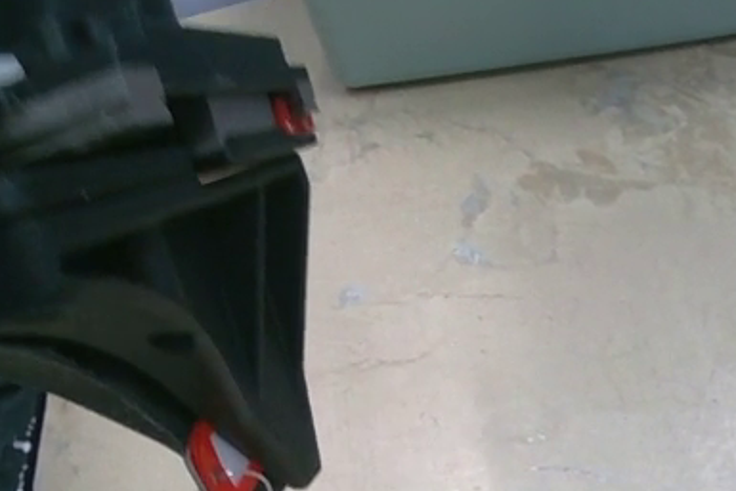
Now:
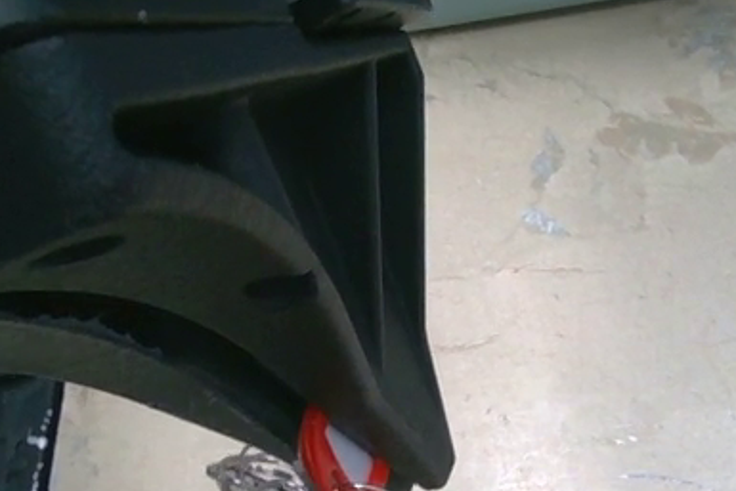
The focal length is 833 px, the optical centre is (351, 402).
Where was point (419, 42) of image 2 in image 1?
[366, 97]
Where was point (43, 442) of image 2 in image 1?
[27, 446]
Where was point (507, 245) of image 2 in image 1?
[439, 274]
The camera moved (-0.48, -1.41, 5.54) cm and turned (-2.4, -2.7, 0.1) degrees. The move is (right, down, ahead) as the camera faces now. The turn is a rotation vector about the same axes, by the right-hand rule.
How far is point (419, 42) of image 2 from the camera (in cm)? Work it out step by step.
Same point in image 1: (366, 97)
Lens distortion: small
Without the rotation = (366, 97) rotated by (2.4, 2.7, -0.1) degrees = (405, 56)
Disparity in x = 405 − 419 = -14 px
Pixels from centre = 405 − 351 = 54 px
Depth = (focal length × move right − pixels from centre × move ahead) / disparity = (833 × (-0.48) − 54 × 5.54) / (-14) = (-399.84 − 299.16) / (-14) = -699 / (-14) = 49.9 cm
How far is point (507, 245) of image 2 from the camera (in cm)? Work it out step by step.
Same point in image 1: (439, 274)
Lens distortion: small
Without the rotation = (439, 274) rotated by (2.4, 2.7, -0.1) degrees = (479, 237)
Disparity in x = 479 − 507 = -28 px
Pixels from centre = 479 − 351 = 128 px
Depth = (focal length × move right − pixels from centre × move ahead) / disparity = (833 × (-0.48) − 128 × 5.54) / (-28) = (-399.84 − 709.12) / (-28) = -1108.96 / (-28) = 39.6 cm
